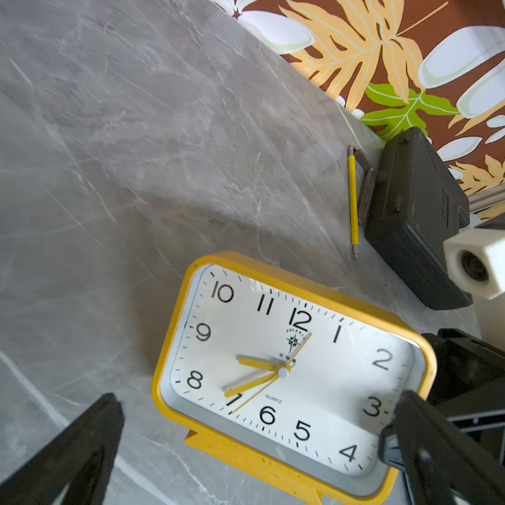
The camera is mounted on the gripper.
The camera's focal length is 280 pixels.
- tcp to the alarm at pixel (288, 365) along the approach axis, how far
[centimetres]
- Something like 5.3 centimetres.
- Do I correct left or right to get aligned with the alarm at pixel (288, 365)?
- Right.
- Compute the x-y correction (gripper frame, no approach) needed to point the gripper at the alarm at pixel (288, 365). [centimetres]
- The gripper should go 1.8 centimetres right and 3.9 centimetres down.
